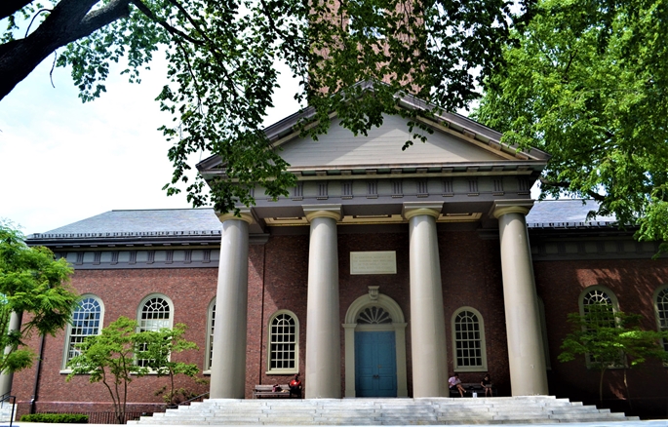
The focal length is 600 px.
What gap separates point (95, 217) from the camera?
1347 inches

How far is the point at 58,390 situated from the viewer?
91.4ft

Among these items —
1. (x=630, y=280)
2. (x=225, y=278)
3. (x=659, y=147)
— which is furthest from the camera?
(x=630, y=280)

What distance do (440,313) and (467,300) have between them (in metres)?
4.99

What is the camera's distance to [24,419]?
2641 cm

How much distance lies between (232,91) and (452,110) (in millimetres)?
4855

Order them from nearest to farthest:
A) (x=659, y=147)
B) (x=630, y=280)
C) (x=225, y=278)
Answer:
(x=659, y=147) < (x=225, y=278) < (x=630, y=280)

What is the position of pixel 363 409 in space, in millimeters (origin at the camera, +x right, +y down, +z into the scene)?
(949, 6375, 19625)

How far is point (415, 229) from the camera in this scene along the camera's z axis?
2369 centimetres

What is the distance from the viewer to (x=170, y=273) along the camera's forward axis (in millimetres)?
29297

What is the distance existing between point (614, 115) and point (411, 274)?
356 inches

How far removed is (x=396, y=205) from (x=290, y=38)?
11.9 meters

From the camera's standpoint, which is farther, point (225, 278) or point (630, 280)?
point (630, 280)

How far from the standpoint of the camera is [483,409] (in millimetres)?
19391

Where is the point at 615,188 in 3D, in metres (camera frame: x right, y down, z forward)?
(9.61, -0.85, 20.62)

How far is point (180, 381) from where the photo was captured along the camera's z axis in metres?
27.4

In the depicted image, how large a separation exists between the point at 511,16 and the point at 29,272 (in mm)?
16238

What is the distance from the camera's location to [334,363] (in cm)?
2188

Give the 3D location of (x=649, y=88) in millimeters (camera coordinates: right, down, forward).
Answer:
(7867, -3120, 15062)

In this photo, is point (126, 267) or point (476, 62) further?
point (126, 267)

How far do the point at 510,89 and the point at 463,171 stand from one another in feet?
12.3

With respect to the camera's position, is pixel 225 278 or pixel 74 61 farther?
pixel 225 278

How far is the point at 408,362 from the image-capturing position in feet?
87.2
